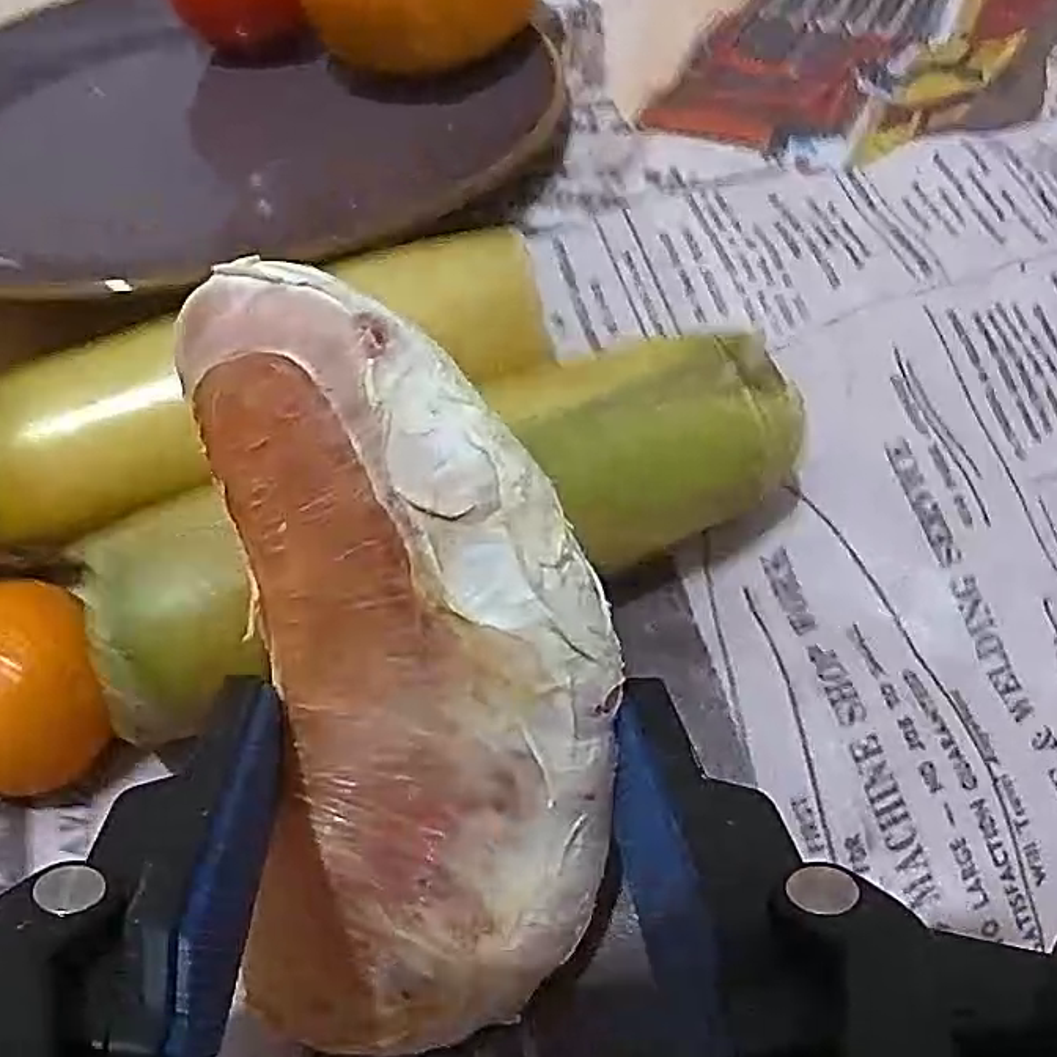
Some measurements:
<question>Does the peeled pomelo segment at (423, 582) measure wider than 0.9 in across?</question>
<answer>yep</answer>
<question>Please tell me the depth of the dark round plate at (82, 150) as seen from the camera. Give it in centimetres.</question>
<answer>24.2</answer>
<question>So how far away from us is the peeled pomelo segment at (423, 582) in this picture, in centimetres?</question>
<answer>10.8</answer>
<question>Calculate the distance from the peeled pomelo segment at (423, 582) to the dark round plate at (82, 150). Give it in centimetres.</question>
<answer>19.2</answer>
